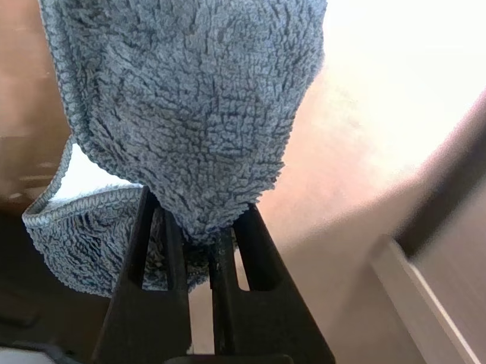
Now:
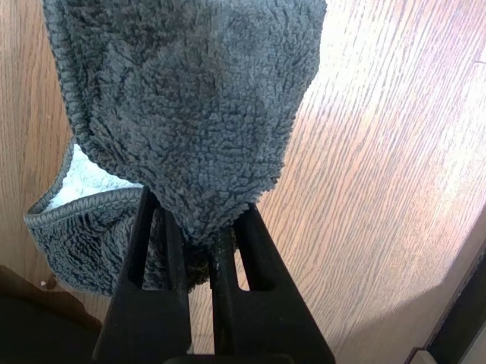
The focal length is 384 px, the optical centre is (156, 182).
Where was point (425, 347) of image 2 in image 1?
[392, 235]
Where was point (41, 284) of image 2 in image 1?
[15, 196]
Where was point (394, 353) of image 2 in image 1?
[364, 242]
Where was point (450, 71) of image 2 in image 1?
out of view
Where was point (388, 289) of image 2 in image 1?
[366, 185]
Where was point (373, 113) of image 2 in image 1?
out of view
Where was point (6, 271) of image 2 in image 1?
out of view
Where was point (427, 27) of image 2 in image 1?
out of view
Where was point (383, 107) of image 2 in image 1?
out of view
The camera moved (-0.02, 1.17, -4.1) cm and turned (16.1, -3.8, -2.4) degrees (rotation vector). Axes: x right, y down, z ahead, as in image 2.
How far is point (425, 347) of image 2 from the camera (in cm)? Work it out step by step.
Match in image 1: (392, 235)
Lens distortion: too large to triangulate
Depth ≈ 57.6 cm
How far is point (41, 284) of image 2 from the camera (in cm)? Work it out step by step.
Match in image 1: (15, 196)
Lens distortion: small
Without the rotation = (15, 196) rotated by (-16.1, 3.8, 2.4) degrees = (35, 301)
Disparity in y = 301 - 284 = 17 px
Pixels from centre = 301 - 182 = 119 px
Depth = (focal length · move down - pixels from centre · move ahead) / disparity = (384 · 1.17 - 119 · (-4.1)) / 17 = (449.28 - (-487.9)) / 17 = 937.18 / 17 = 55.1 cm
